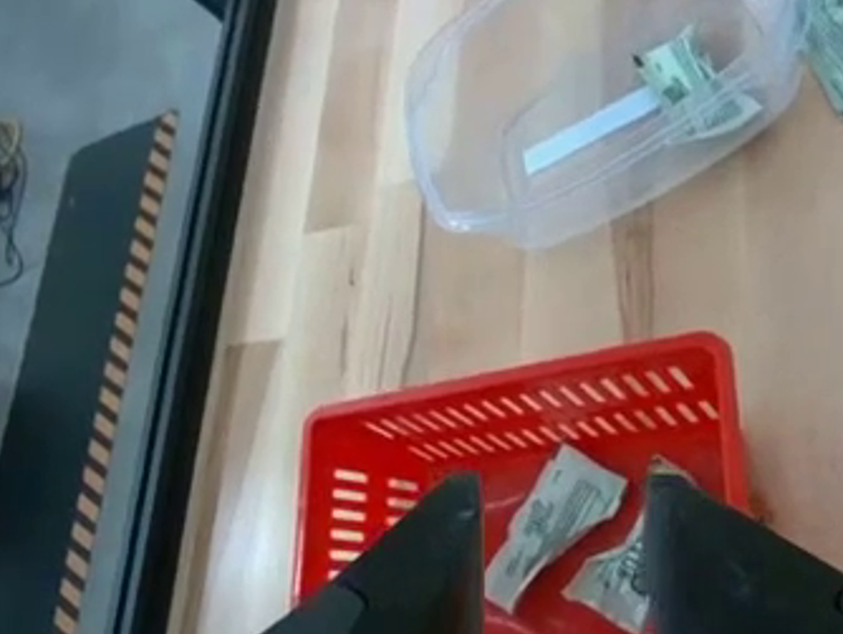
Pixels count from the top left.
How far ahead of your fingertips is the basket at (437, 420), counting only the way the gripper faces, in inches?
Approx. 6.2 inches.
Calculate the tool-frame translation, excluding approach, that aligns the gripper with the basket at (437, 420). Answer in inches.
It's 1.2 inches left and 2.2 inches down.
